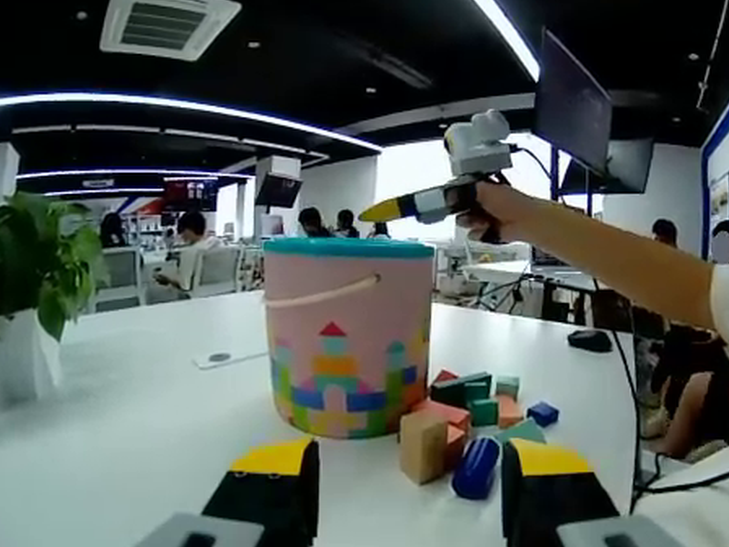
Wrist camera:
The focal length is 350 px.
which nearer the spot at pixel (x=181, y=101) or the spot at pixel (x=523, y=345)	spot at pixel (x=523, y=345)
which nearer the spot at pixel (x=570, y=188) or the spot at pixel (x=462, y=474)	spot at pixel (x=462, y=474)
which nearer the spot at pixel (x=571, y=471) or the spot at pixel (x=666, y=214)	spot at pixel (x=571, y=471)
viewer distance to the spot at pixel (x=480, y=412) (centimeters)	34.5
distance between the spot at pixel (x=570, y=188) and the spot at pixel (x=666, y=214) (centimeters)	301.9
